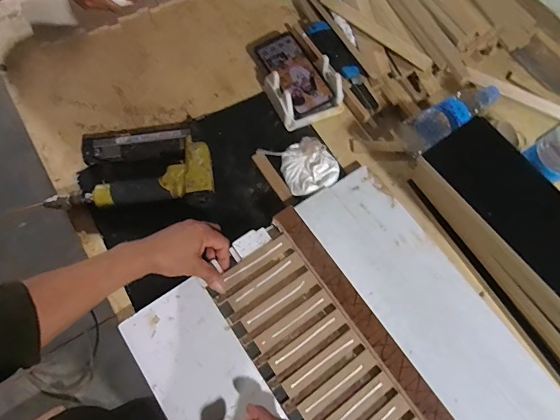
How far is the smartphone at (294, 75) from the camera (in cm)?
63.7
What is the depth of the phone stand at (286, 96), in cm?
63.0
